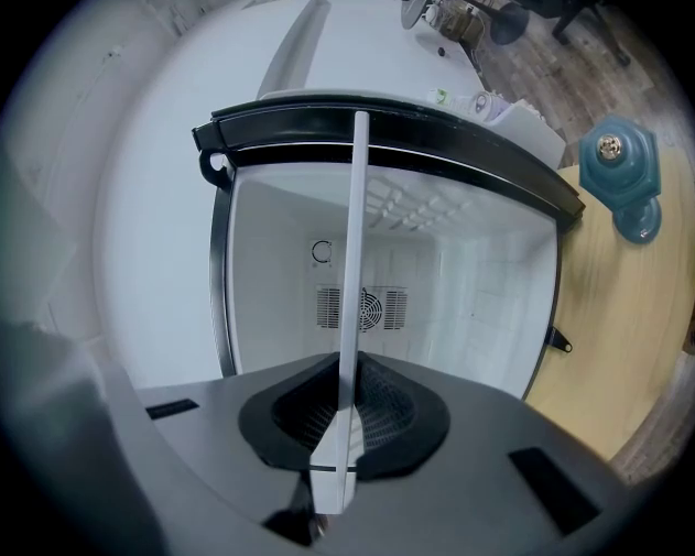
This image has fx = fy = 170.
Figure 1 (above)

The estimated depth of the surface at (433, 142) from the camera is 9.9 centimetres.
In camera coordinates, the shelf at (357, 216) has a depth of 8.7 centimetres.
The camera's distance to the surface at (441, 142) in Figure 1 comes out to 9.7 centimetres.
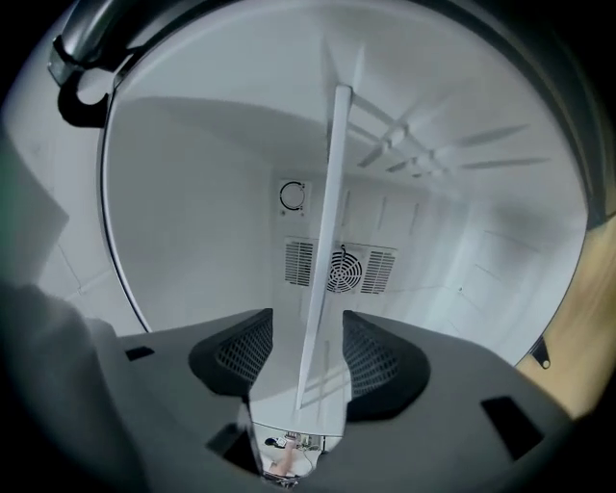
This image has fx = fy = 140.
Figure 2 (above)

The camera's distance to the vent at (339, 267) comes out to 24.7 centimetres.
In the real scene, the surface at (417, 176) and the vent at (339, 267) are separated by 18.6 centimetres, point to point.
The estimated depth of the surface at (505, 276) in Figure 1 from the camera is 25.4 centimetres.
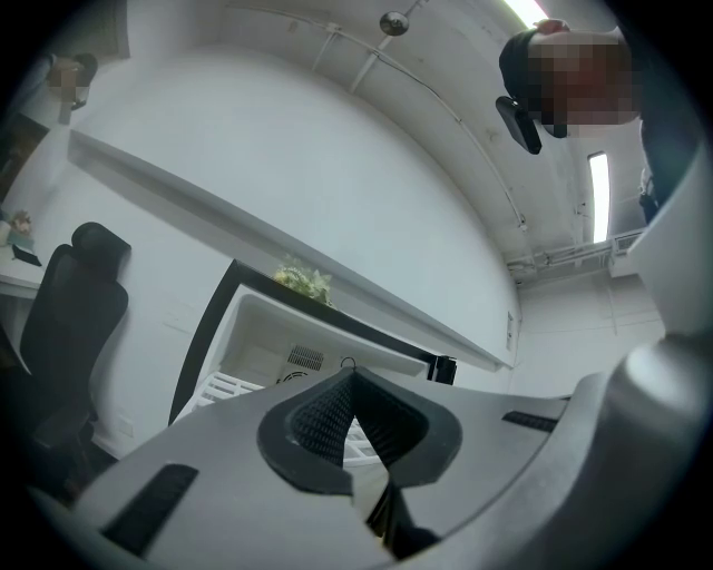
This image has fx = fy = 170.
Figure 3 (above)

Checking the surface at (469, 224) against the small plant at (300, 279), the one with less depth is the small plant at (300, 279).
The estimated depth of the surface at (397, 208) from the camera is 95.4 centimetres.
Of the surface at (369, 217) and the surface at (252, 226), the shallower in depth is the surface at (252, 226).
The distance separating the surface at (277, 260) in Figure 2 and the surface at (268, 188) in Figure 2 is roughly 12.5 centimetres.
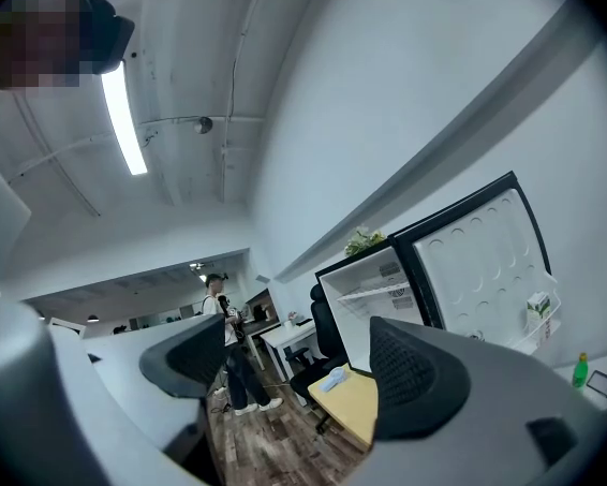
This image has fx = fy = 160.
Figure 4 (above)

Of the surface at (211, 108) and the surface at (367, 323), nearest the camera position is the surface at (367, 323).
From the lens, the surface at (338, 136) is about 87.4 centimetres away.
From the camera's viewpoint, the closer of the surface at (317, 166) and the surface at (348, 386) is the surface at (348, 386).
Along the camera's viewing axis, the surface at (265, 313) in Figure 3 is 20.8 centimetres out.
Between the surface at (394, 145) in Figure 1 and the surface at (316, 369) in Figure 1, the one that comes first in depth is the surface at (316, 369) in Figure 1.
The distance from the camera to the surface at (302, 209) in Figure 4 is 136.0 centimetres.
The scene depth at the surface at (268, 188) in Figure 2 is 21.8 centimetres.
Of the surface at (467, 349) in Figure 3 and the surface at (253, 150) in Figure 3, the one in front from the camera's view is the surface at (253, 150) in Figure 3.
